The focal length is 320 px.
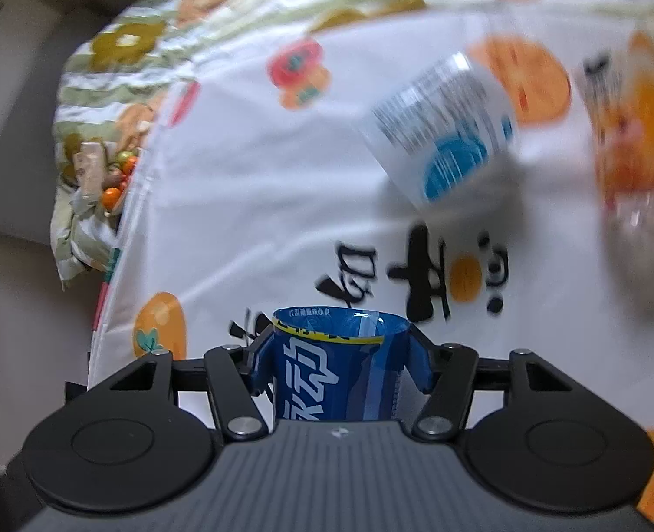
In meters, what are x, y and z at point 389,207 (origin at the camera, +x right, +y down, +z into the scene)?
(0.039, -0.036, 0.199)

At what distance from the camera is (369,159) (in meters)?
0.210

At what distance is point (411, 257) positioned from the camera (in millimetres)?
188

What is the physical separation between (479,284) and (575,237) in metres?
0.066

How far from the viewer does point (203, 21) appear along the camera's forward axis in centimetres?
73.6

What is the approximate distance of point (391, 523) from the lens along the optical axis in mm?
34

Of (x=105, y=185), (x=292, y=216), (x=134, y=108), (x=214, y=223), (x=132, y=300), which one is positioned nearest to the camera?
(x=292, y=216)

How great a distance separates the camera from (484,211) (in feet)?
0.561

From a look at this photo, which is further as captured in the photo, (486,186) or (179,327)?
(179,327)

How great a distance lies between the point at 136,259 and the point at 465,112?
321 millimetres

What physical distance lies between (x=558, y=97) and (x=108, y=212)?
3.031 feet

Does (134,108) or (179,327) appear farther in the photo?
(134,108)

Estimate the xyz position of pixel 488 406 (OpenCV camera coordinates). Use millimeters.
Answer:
(85, 76, 146)

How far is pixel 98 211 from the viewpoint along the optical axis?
2.486 feet

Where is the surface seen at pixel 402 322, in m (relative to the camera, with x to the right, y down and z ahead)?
(0.032, 0.024, 0.133)

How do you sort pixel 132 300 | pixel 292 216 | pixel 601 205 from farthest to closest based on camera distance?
pixel 132 300
pixel 292 216
pixel 601 205

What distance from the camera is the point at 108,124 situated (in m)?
0.744

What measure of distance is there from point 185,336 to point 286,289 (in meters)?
0.116

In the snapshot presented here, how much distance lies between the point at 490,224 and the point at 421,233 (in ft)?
0.138

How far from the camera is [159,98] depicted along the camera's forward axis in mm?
738

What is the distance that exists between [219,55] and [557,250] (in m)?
0.813

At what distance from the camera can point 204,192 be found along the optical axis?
0.922ft

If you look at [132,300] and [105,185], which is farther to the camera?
[105,185]
